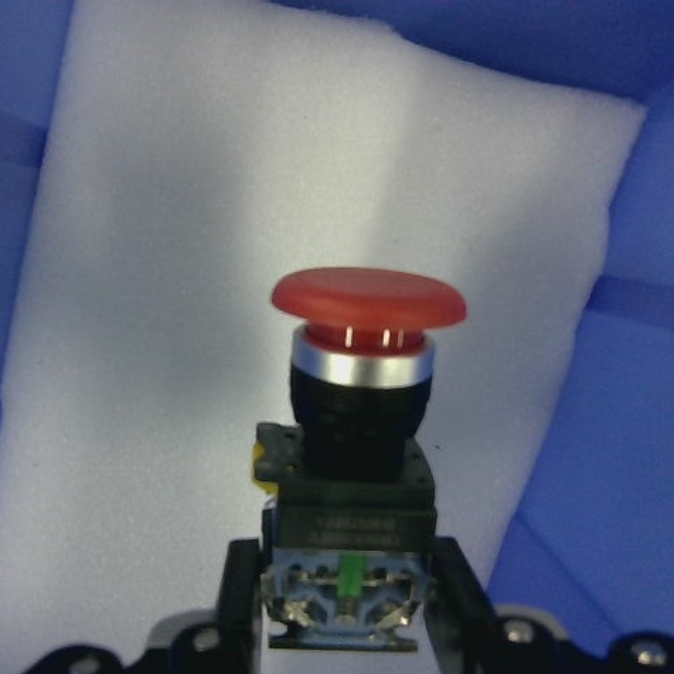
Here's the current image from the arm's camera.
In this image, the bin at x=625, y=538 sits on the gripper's right.
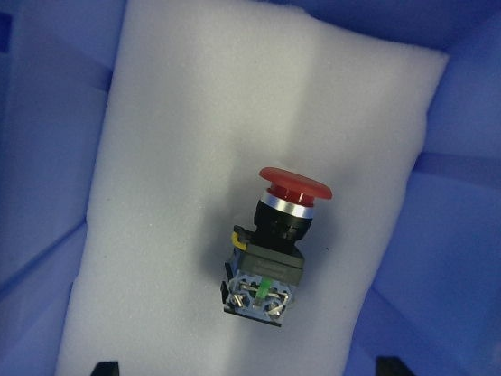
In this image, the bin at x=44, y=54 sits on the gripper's left.
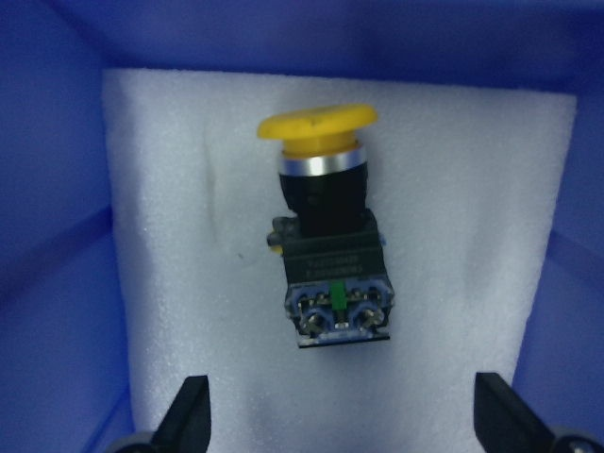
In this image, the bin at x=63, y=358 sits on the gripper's left.
